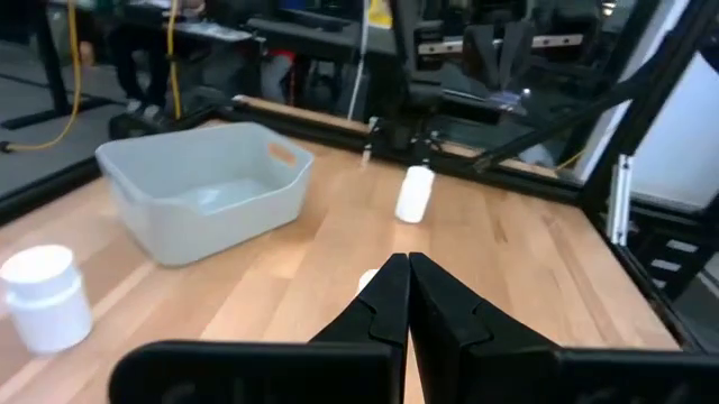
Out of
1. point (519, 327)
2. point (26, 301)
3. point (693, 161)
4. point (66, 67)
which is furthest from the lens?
point (66, 67)

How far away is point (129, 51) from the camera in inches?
80.97

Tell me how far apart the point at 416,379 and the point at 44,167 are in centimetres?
228.1

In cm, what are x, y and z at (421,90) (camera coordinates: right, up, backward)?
(9.7, 19.1, -59.9)

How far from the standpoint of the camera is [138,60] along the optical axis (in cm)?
208.8

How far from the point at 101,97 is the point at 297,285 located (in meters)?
3.088

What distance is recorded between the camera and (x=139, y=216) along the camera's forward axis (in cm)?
33.0

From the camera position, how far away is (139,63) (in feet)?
6.918

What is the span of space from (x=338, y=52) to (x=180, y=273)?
0.789m

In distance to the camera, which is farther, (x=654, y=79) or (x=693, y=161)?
(x=693, y=161)

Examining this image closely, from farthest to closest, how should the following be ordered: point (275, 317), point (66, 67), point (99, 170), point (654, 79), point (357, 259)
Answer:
1. point (66, 67)
2. point (654, 79)
3. point (99, 170)
4. point (357, 259)
5. point (275, 317)

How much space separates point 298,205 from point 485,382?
0.405m

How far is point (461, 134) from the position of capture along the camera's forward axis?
1011 mm

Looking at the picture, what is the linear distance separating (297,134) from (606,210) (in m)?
0.567

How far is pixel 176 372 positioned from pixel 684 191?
10.329ft

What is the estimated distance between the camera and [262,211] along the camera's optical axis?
15.65 inches

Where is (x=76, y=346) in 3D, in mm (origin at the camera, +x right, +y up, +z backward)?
(-211, -103, -266)

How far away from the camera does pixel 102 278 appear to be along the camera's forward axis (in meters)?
0.322

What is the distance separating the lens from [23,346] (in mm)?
258

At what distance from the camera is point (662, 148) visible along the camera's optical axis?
92.46 inches

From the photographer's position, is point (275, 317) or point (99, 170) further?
point (99, 170)

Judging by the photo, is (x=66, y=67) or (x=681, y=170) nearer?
(x=681, y=170)

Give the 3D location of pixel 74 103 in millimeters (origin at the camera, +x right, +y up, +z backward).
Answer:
(-1981, 704, -2475)
